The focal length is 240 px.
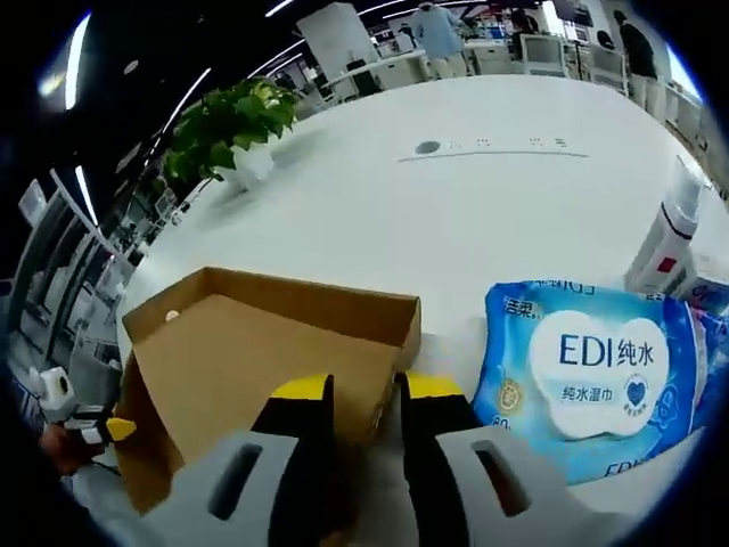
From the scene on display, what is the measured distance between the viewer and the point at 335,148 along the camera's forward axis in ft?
1.53

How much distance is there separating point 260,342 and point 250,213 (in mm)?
352

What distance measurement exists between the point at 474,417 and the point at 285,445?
0.204ft

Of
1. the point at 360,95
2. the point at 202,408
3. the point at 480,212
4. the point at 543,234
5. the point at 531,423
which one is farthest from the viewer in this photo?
the point at 360,95

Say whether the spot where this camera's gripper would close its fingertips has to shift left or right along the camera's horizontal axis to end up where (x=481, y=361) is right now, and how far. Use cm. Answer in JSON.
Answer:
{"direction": "right", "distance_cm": 6.6}

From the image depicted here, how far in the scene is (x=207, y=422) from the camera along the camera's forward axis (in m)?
0.11

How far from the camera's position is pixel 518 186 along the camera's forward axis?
0.21 m

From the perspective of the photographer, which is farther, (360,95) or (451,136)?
(360,95)

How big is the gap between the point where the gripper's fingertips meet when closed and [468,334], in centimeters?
6.7

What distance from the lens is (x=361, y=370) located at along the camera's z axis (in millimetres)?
142

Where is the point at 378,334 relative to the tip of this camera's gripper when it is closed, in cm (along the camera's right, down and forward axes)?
(-0.3, -1.2, 2.8)

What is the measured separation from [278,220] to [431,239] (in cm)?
25.5

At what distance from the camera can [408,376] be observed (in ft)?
0.33

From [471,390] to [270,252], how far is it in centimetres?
29.3

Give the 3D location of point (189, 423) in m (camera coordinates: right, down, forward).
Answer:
(-0.127, 0.111, 0.110)

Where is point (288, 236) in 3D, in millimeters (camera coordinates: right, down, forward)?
(-108, -46, 322)

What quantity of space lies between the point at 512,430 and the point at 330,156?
49.8cm

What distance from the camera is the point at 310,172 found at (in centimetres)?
43.5

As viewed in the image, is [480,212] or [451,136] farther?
[451,136]

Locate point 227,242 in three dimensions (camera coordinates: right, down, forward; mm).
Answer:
(-271, -53, 413)

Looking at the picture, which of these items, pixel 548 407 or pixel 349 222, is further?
pixel 349 222

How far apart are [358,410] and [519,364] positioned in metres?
0.09

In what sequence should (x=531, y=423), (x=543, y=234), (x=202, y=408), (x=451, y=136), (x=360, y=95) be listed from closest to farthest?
1. (x=531, y=423)
2. (x=202, y=408)
3. (x=543, y=234)
4. (x=451, y=136)
5. (x=360, y=95)

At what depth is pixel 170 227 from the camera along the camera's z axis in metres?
0.94

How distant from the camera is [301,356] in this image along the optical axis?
0.528 feet

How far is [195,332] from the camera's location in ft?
0.66

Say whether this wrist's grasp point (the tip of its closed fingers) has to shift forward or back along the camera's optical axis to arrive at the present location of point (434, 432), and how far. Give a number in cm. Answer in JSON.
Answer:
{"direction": "back", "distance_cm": 6.6}
